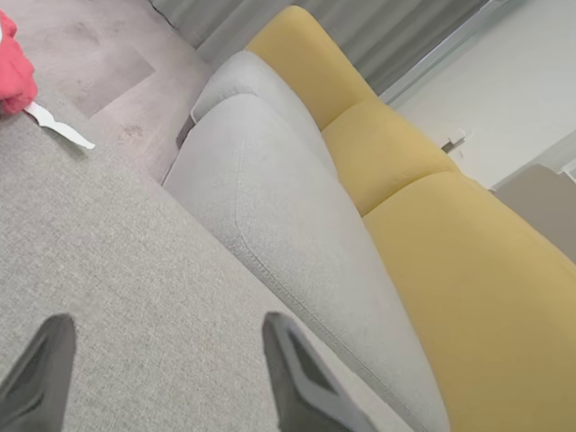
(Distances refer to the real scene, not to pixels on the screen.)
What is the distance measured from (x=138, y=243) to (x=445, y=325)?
0.960m

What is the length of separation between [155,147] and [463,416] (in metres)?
1.164

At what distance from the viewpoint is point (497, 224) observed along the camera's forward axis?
1340 millimetres

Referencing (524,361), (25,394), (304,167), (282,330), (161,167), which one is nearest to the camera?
(25,394)

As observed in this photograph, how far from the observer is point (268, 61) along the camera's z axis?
2.792 m

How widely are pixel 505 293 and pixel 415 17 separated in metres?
2.944

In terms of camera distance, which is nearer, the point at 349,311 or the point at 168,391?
the point at 168,391

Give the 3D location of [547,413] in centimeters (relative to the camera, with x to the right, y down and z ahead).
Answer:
(40.7, 31.6, 83.0)

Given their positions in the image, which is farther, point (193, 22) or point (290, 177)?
point (193, 22)

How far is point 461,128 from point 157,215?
2.401 metres

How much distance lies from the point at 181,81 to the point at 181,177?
1668mm

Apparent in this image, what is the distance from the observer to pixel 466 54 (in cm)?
324.1

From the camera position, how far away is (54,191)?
25.4cm

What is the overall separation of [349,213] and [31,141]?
1111 mm

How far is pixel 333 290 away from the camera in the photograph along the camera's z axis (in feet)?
2.373

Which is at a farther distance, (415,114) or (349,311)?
(415,114)

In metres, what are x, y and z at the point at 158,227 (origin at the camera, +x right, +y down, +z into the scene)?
(-0.091, 0.007, 0.336)

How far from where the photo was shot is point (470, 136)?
2.424 meters

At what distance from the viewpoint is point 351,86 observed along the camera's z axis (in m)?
2.854

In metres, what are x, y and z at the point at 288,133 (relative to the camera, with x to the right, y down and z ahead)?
(-0.004, -0.221, 1.390)

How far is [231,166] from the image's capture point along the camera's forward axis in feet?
2.828

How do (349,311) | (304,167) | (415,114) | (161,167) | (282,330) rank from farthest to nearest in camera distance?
1. (415,114)
2. (161,167)
3. (304,167)
4. (349,311)
5. (282,330)

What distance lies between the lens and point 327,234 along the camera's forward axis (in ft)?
2.875
